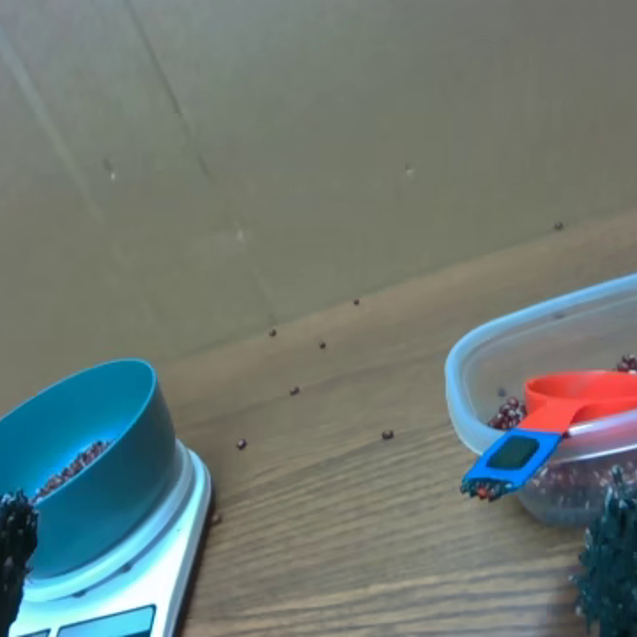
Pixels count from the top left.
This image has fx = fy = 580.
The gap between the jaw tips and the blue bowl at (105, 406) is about 40.1 centimetres.
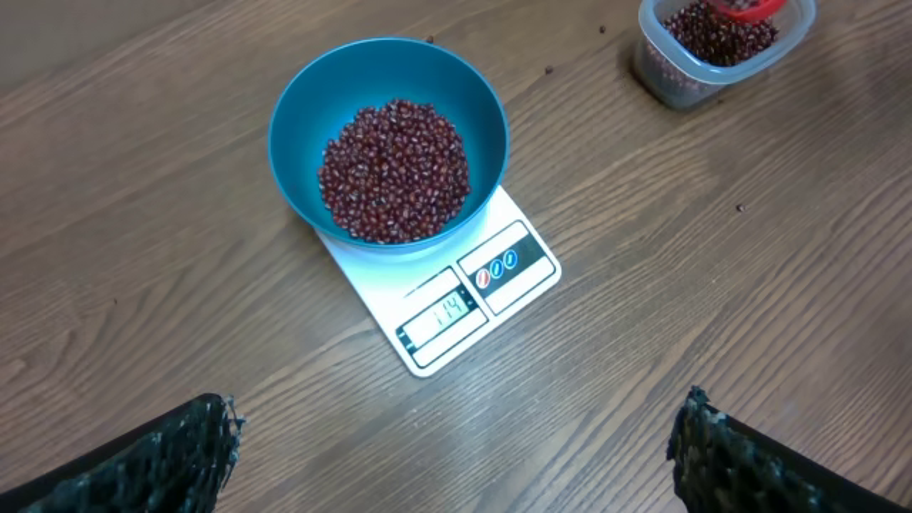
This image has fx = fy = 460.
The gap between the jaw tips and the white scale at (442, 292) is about 28.0 centimetres.
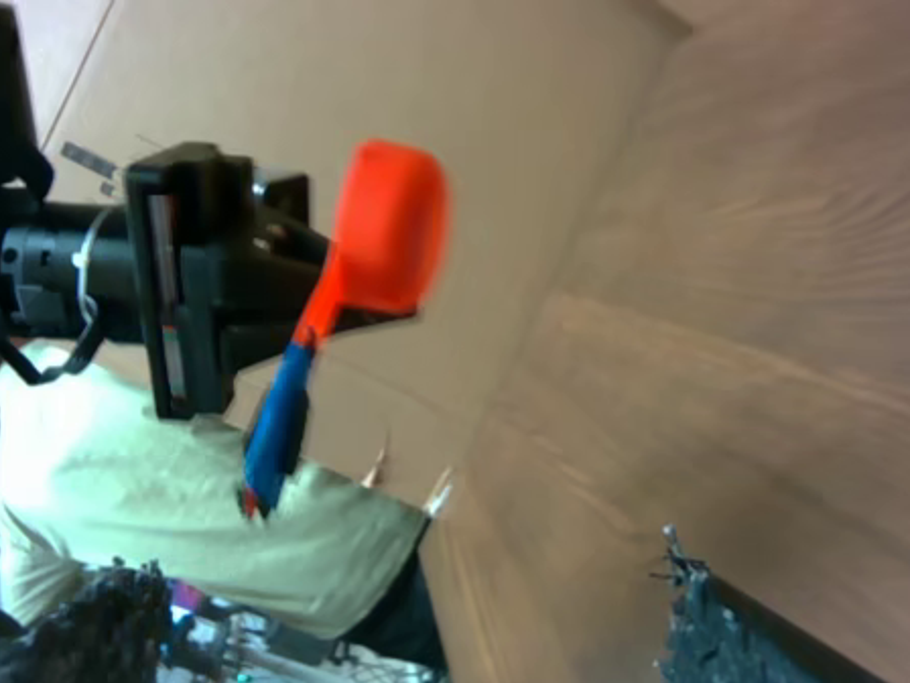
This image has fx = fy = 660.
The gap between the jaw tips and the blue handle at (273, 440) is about 8.6 centimetres.
